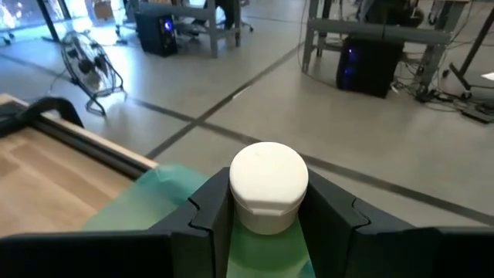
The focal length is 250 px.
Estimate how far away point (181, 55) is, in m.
3.209
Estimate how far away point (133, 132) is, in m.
1.892
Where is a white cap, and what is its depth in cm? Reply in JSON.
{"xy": [268, 168], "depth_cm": 8.9}
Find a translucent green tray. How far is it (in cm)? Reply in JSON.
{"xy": [266, 255], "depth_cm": 9.5}
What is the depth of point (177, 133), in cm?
188.0
